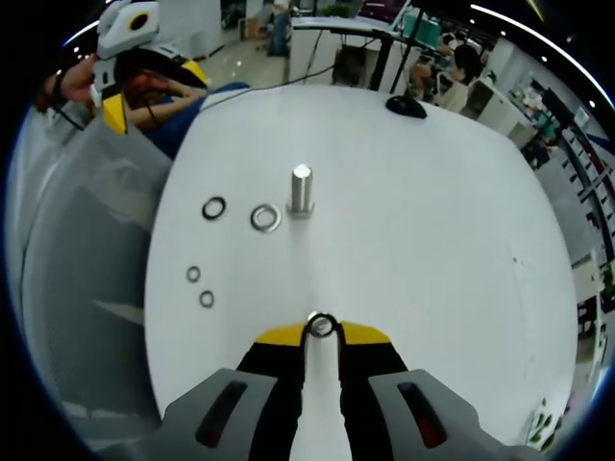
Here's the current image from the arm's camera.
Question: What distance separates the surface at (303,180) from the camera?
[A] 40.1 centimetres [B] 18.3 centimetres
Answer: B

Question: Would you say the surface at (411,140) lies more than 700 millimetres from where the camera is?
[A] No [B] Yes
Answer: A

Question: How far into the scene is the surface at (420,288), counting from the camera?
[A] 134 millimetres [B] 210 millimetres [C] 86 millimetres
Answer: B

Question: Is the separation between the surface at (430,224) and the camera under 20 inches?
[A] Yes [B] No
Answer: A

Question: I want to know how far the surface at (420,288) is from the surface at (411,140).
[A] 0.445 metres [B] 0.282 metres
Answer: B

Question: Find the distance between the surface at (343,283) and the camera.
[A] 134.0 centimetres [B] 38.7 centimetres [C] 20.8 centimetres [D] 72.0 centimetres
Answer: C

